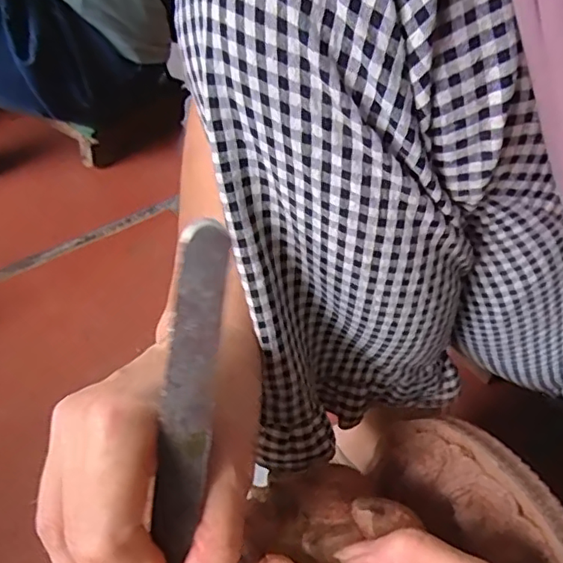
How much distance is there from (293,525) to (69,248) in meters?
0.522

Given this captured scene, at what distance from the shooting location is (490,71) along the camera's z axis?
0.187 m

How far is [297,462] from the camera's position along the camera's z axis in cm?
30.8

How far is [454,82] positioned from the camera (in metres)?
0.187

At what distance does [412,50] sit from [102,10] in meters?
0.559

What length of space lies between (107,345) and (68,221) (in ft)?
0.728

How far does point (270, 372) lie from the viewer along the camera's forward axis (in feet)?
0.911

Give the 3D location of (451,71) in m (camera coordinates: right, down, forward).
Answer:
(0.053, -0.065, 0.185)

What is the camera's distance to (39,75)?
2.067ft

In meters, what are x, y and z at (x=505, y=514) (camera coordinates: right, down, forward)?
(0.104, 0.108, 0.261)

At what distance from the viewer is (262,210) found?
0.241 metres

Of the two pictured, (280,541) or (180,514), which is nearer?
(180,514)

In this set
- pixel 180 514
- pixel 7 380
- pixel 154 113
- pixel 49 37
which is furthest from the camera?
pixel 154 113

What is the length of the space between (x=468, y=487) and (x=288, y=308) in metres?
0.127

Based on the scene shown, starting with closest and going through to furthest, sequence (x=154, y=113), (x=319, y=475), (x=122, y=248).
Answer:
(x=319, y=475)
(x=122, y=248)
(x=154, y=113)

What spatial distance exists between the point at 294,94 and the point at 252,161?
40mm

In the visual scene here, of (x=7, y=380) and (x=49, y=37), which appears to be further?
(x=49, y=37)

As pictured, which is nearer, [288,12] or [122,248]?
[288,12]

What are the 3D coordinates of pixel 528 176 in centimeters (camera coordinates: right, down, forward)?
(9.3, -3.9, 22.0)

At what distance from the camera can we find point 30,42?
1.989 feet

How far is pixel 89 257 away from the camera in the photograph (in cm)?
68.5

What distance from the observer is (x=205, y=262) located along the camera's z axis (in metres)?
0.206

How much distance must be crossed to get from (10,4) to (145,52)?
0.468ft
